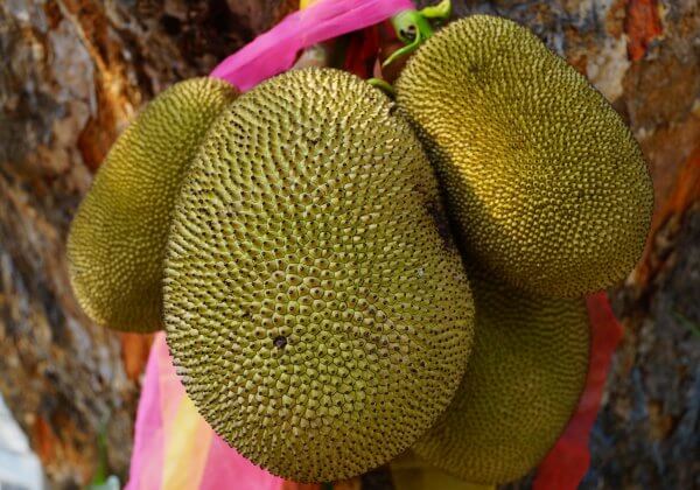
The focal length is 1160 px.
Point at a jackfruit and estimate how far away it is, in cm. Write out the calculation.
Location: (314, 279)
Edges: (300, 72), (331, 478)
Size in the image = √((331 − 300)² + (478 − 72)²) = 407 px
Physical size ≈ 38.0 cm
Distance from the camera = focal length × physical size / size in the image = 1160 × 38.0 / 407 = 108.3 cm
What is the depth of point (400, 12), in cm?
130.8
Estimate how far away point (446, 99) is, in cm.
120.2
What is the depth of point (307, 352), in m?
1.032
